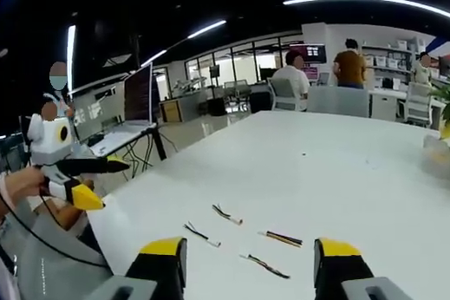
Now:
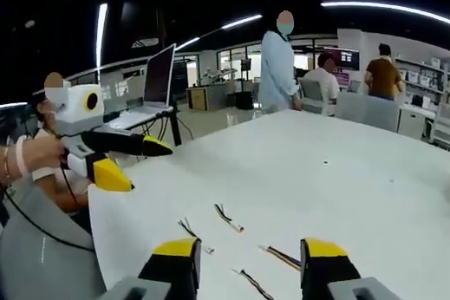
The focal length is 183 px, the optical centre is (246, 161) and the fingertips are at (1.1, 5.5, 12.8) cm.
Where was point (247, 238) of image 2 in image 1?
[247, 228]
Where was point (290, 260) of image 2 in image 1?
[289, 239]
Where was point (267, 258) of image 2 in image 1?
[268, 241]
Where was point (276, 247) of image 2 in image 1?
[274, 232]
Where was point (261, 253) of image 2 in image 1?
[262, 238]
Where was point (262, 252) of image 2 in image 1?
[263, 237]
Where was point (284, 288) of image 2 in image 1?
[288, 262]
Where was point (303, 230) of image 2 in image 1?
[297, 215]
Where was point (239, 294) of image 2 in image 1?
[247, 274]
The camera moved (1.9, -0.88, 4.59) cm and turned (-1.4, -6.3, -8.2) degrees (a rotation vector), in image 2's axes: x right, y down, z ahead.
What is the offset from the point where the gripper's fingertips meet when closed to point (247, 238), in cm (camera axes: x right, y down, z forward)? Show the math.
In image 1: (247, 228)
Lens distortion: too large to triangulate
Depth by eye ≈ 29.2 cm
Right of the camera ≈ 0.2 cm
Down from the camera ≈ 13.2 cm
From the fingertips = (right, down, depth) − fingertips = (0.2, 13.2, 29.2) − (1.1, 5.5, 12.8) = (-0.9, 7.7, 16.4) cm
Between the fingers? no
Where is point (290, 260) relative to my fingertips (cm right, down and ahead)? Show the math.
In image 1: (289, 239)
Lens distortion: too large to triangulate
Depth by eye ≈ 24.6 cm
Right of the camera ≈ 6.9 cm
Down from the camera ≈ 15.3 cm
From the fingertips = (right, down, depth) − fingertips = (6.9, 15.3, 24.6) − (1.1, 5.5, 12.8) = (5.8, 9.8, 11.8) cm
Between the fingers? no
